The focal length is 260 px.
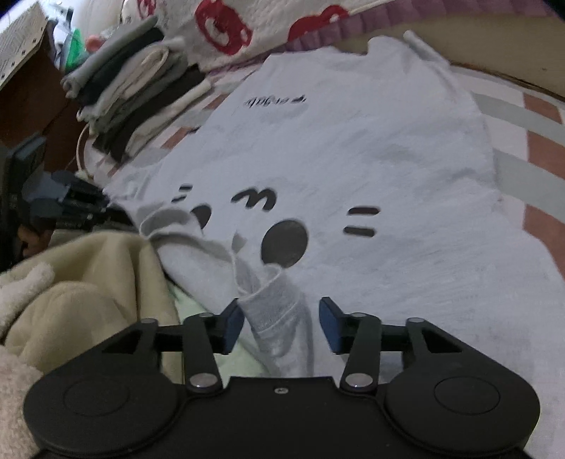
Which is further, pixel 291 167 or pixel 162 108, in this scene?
pixel 162 108

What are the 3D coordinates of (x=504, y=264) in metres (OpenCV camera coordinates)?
(0.163, 0.014, 0.141)

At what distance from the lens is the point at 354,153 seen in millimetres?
249

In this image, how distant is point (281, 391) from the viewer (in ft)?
0.187

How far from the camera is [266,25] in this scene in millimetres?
490

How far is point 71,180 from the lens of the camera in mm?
286

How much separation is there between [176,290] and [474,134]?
33.9 cm

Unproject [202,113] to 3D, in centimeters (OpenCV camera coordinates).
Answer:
(-17.4, -29.1, 51.6)

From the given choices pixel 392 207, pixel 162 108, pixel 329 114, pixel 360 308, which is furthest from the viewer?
pixel 162 108

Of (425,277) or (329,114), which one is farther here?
(329,114)

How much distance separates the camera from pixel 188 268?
214 mm

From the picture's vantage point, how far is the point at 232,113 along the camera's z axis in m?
0.431

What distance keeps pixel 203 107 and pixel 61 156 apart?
2.293 feet

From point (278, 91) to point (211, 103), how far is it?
0.201 metres

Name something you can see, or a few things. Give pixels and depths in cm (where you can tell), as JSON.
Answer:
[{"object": "ribbed collar", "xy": [278, 317], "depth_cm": 14.8}, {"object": "cream fleece blanket", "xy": [84, 278]}]

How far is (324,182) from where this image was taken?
247 mm

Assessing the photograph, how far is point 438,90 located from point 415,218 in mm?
230

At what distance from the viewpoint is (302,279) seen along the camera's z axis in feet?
0.665
